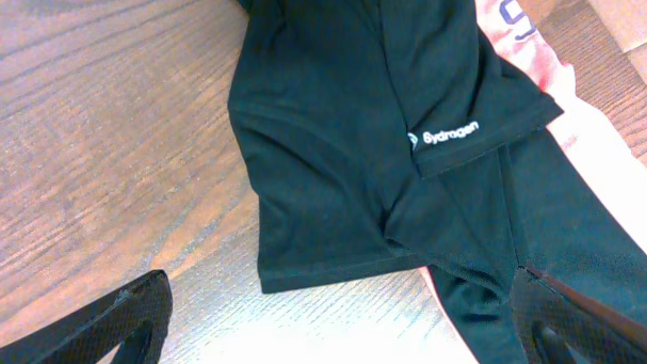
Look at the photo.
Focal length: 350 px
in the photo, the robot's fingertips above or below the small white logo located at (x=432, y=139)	below
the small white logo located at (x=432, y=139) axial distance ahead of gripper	214 millimetres
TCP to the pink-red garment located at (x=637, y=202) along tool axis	221 millimetres
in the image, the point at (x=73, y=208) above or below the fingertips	above
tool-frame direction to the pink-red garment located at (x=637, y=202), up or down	down
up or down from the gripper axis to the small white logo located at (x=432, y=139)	down
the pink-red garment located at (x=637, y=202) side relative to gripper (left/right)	right
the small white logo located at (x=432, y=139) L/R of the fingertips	right
